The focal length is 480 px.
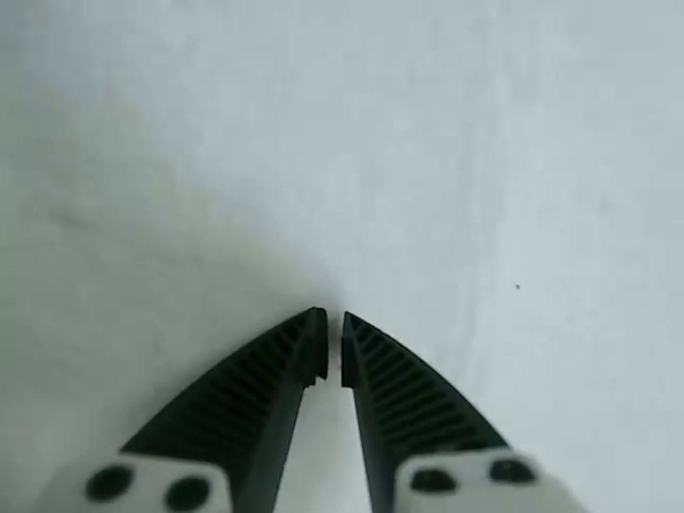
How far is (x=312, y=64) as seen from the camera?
0.118 m

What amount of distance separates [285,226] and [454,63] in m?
0.059

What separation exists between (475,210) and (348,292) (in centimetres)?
3.9

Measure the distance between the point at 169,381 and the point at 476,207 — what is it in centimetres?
9.1

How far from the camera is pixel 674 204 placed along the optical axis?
134 millimetres

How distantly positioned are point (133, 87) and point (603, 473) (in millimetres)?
164

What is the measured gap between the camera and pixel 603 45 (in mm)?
126

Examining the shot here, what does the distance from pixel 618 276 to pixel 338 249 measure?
78 mm

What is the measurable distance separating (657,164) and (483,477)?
104mm

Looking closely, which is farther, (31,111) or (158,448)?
(31,111)

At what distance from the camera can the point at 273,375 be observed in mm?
103

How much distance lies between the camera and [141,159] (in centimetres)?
11.6

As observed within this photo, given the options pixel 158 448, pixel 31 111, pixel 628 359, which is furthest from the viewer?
pixel 628 359

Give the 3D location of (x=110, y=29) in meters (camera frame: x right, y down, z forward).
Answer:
(-0.052, -0.051, 0.112)

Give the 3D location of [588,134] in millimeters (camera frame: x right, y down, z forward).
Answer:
(66, -30, 128)

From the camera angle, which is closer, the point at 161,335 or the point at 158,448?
the point at 158,448

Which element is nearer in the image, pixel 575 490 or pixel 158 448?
pixel 158 448

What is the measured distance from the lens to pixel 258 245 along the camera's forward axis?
12.2cm

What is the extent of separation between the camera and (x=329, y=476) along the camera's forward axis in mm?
130

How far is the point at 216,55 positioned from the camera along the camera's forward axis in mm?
115

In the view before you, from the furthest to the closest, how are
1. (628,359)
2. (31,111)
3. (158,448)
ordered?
(628,359), (31,111), (158,448)

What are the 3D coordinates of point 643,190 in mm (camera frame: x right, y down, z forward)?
(83, -16, 132)

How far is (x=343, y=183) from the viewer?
12.2 cm
